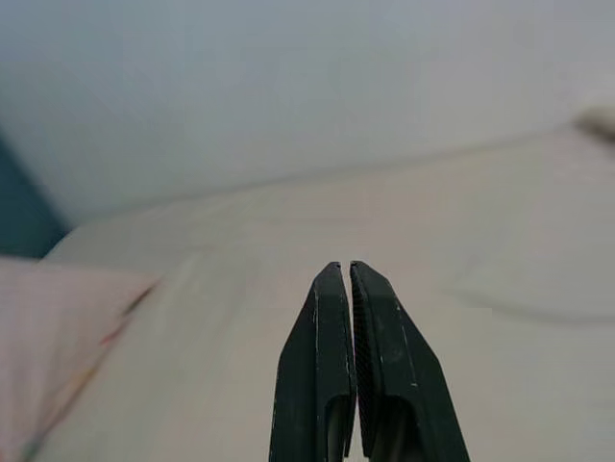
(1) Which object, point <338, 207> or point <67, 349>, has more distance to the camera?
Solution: Point <338, 207>, by depth.
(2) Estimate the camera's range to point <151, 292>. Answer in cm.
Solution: 69.6 centimetres.
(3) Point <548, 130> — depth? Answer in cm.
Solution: 84.4 centimetres.
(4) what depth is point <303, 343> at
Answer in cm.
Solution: 7.8 centimetres.
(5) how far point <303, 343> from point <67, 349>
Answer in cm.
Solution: It comes to 60.2 centimetres.
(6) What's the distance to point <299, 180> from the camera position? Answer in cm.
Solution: That's 89.9 centimetres.
